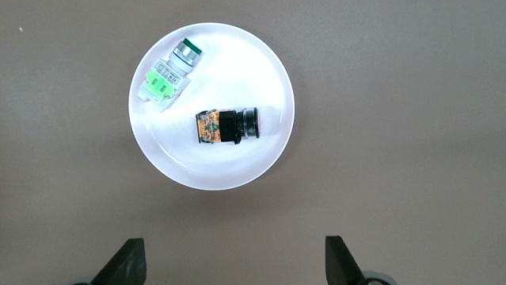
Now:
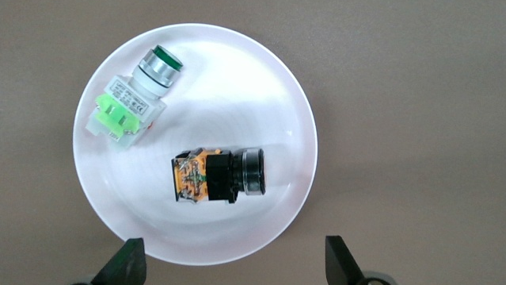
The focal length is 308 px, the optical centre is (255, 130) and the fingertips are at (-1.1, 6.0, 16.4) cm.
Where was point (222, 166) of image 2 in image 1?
[229, 118]
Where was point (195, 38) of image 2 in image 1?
[210, 33]
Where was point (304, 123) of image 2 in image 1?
[286, 92]
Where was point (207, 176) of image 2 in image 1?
[219, 125]
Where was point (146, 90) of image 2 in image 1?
[178, 67]
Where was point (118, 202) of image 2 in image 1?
[158, 148]
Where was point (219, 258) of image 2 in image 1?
[227, 185]
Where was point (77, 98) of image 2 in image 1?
[130, 76]
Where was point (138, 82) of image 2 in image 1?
[173, 63]
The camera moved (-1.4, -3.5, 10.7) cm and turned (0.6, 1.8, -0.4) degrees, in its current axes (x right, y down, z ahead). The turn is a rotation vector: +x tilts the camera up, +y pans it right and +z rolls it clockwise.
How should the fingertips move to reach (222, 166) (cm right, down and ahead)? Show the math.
In image 1: (229, 118)
Lens distortion: small
Without the rotation = (229, 118) rotated by (-0.6, -1.8, 0.4) degrees = (219, 121)
Disparity in y = 121 - 166 = -45 px
Pixels from centre = 121 - 130 = -9 px
Depth = (focal length * move down - pixels from centre * move ahead) / disparity = (308 * (-3.5) - (-9) * 10.7) / (-45) = (-1078 - (-96.3)) / (-45) = -981.7 / (-45) = 21.8 cm
Right of the camera = (x - centre x) * depth / focal length = (222 - 255) * 21.8 / 308 = -2.3 cm
Down from the camera = (y - centre y) * depth / focal length = (166 - 130) * 21.8 / 308 = 2.5 cm
From the fingertips = (right, down, depth) - fingertips = (-2.3, 2.5, 21.8) - (-1.1, 6.0, 16.4) = (-1.2, -3.5, 5.4) cm
Between the fingers? no
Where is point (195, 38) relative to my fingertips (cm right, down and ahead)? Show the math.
In image 1: (210, 33)
Lens distortion: small
Without the rotation = (210, 33) rotated by (-0.6, -1.8, 0.4) degrees = (201, 36)
Disparity in x = 201 - 195 = 6 px, too small to triangulate
Depth by eye ≈ 22.9 cm
Right of the camera = (x - centre x) * depth / focal length = (195 - 255) * 22.9 / 308 = -4.5 cm
Down from the camera = (y - centre y) * depth / focal length = (38 - 130) * 22.9 / 308 = -6.8 cm
From the fingertips = (right, down, depth) - fingertips = (-4.5, -6.8, 22.9) - (-1.1, 6.0, 16.4) = (-3.4, -12.8, 6.5) cm
Between the fingers? no
